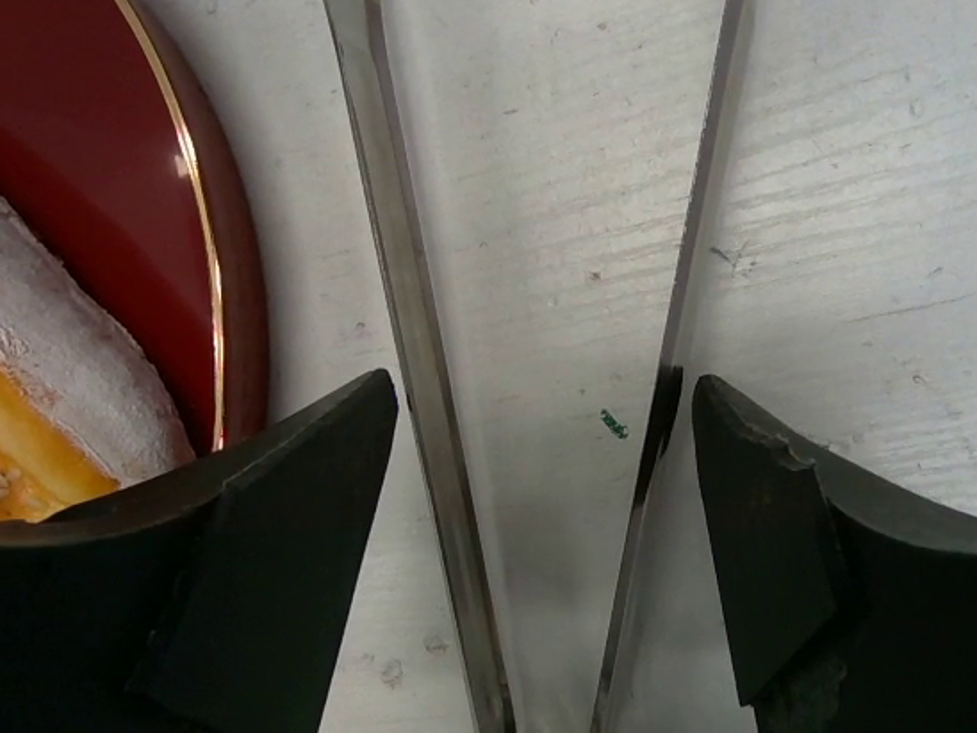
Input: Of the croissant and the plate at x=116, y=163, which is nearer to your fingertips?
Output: the croissant
